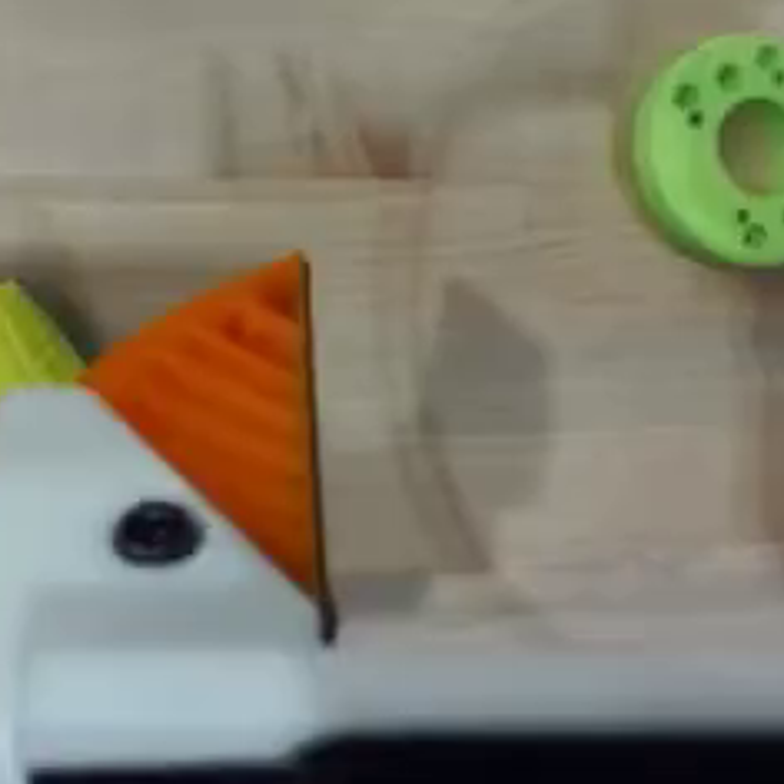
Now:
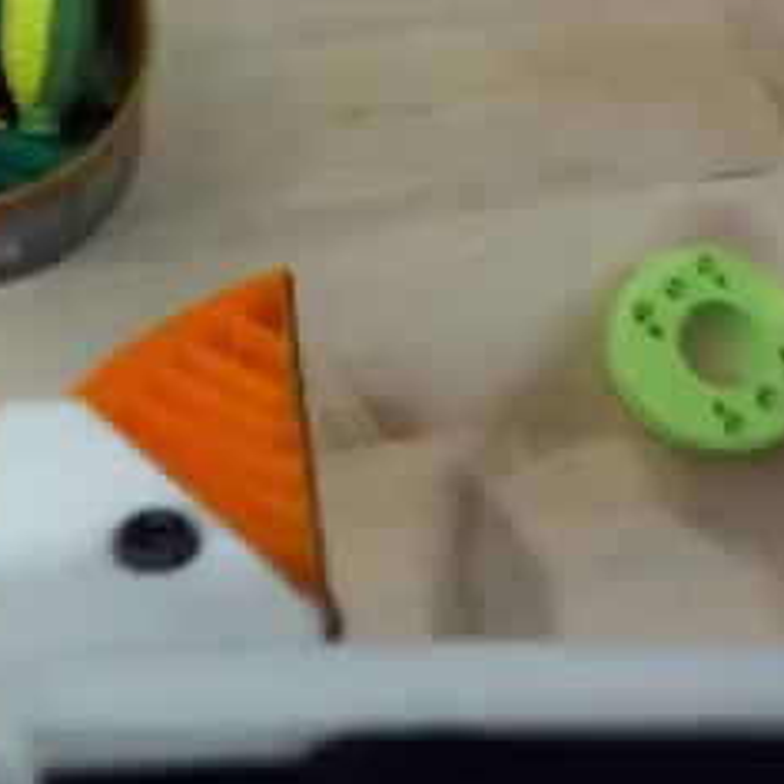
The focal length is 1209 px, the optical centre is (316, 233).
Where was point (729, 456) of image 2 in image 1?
[742, 268]
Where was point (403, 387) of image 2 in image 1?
[406, 124]
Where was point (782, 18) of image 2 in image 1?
out of view
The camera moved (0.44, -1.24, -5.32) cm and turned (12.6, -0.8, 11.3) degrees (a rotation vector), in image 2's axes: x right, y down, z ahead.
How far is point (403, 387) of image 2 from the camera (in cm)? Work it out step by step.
Same point in image 1: (406, 124)
Lens distortion: small
With the camera's turn undone = (406, 124) rotated by (-12.6, 0.8, -11.3) degrees = (426, 372)
Parallax in x = 426 - 403 = 23 px
Pixels from centre = 426 - 316 = 110 px
Depth = (focal length * move right - pixels from centre * move ahead) / parallax = (1209 * 0.44 - 110 * (-5.32)) / 23 = (531.96 - (-585.2)) / 23 = 1117.16 / 23 = 48.6 cm
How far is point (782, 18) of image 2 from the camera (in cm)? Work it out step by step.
Same point in image 1: out of view, so can't triangulate
Depth by eye: about 59.2 cm
